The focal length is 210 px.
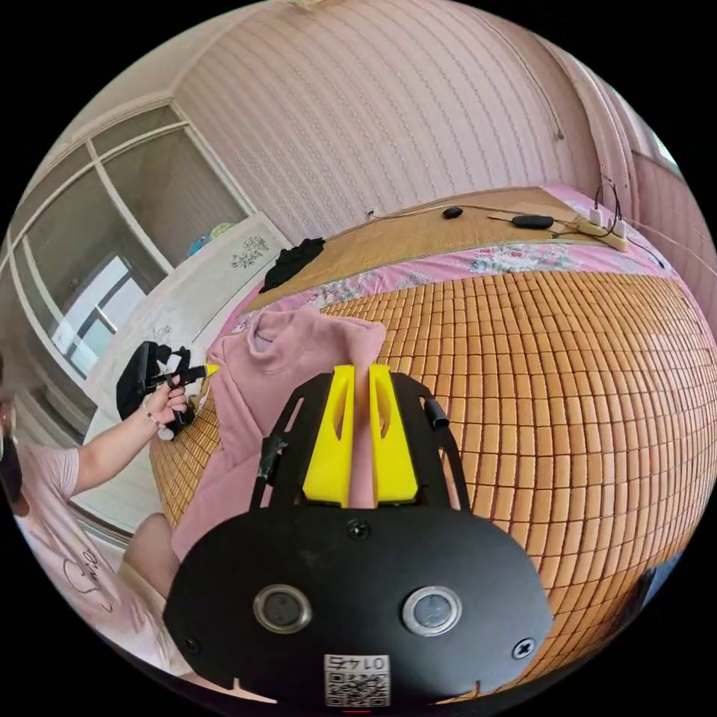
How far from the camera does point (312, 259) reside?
4.174 feet

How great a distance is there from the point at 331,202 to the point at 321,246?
0.39 meters

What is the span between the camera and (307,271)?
3.754ft

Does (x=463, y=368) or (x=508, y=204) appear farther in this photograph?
(x=508, y=204)

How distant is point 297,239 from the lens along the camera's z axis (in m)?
1.64

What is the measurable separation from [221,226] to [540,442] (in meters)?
2.23

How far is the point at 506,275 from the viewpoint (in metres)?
0.41

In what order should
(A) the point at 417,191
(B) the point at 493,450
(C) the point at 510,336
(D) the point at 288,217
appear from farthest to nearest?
(D) the point at 288,217 > (A) the point at 417,191 > (C) the point at 510,336 > (B) the point at 493,450

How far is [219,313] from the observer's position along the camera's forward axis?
1262 millimetres

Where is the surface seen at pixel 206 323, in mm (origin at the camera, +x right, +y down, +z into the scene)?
(-1053, -299, 1194)

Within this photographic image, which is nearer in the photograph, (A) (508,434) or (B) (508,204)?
(A) (508,434)

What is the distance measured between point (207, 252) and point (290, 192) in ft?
2.61

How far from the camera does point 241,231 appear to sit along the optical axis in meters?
1.33

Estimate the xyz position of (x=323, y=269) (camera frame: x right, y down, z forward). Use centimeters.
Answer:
(-19.7, -51.6, 102.6)

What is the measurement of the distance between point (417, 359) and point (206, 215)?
220.4cm

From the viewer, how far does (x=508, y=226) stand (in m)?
0.54

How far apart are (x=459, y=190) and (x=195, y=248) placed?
2.12m

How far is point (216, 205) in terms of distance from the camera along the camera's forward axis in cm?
128.3

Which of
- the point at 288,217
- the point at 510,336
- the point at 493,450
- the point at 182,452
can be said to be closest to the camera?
the point at 493,450

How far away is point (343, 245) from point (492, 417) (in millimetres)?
1258

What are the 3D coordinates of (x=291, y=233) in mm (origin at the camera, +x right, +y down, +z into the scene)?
(-615, -1198, 1600)

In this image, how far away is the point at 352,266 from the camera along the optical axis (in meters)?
0.85

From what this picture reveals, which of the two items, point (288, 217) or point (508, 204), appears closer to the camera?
point (508, 204)
